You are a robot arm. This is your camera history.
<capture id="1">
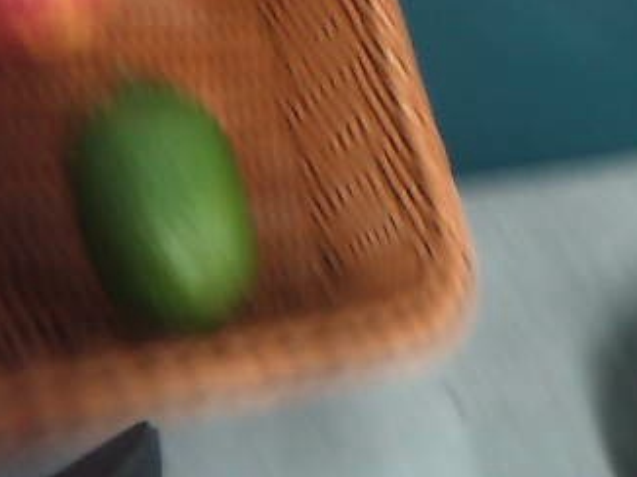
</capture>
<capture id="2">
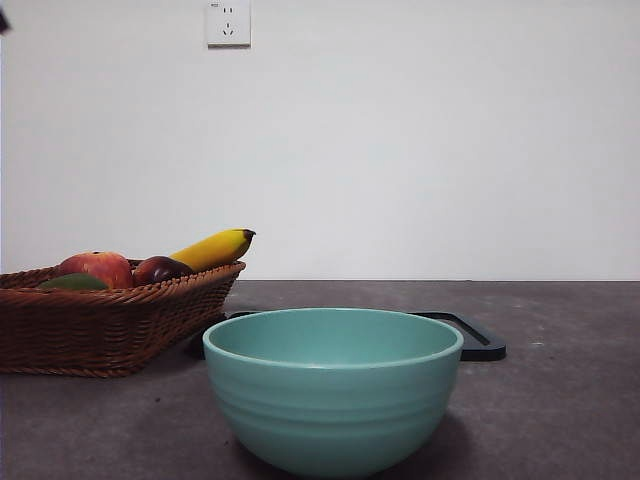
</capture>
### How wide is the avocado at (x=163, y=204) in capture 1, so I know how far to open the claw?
approximately 50 mm

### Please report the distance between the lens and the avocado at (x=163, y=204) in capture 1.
approximately 270 mm

